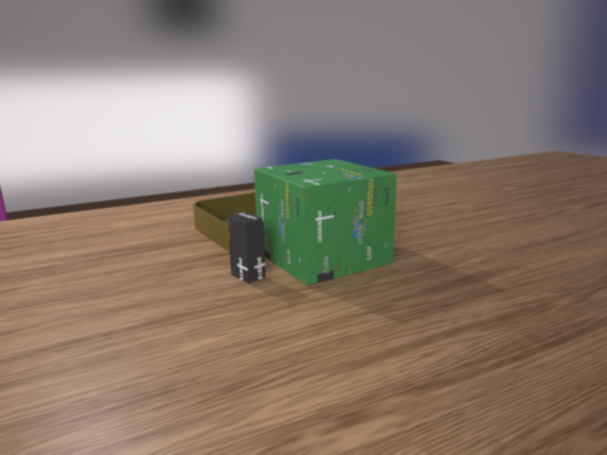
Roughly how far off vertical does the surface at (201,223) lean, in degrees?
0
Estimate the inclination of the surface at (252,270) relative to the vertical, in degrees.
0
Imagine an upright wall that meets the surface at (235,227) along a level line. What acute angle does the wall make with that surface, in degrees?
0
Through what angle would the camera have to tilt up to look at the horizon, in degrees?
18
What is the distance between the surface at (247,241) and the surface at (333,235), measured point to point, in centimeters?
7.1
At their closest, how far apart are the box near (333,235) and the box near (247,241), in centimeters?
2.1
